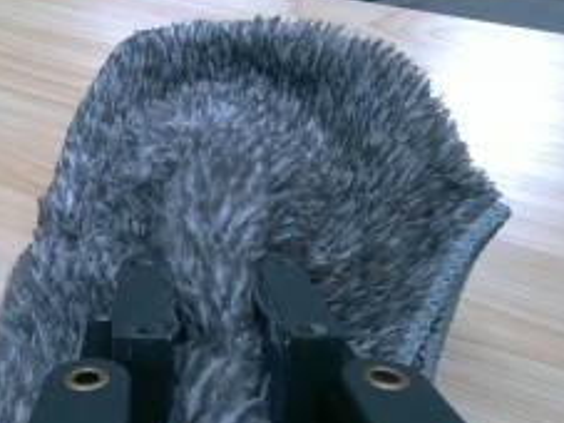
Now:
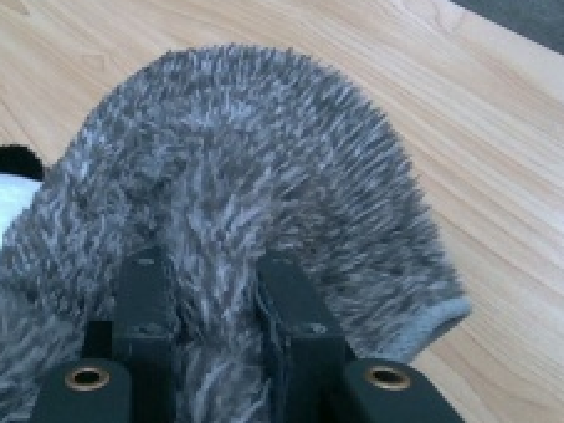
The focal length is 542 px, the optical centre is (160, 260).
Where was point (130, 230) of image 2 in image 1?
moved
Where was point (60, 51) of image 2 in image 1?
out of view
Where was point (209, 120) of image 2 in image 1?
moved
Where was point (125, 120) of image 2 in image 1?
moved
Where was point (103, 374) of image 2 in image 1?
on the gripper
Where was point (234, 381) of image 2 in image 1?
moved
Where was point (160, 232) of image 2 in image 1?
moved
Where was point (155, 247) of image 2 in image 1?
moved
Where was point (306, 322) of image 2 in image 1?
on the gripper
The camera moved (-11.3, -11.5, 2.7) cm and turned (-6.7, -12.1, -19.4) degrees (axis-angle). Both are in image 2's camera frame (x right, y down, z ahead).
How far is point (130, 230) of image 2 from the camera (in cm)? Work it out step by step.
Match in image 1: it moved, so can't triangulate
Depth by eye ~ 12.4 cm
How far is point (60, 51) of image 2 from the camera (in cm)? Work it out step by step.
Match in image 1: out of view, so can't triangulate
Depth by eye ~ 34.8 cm
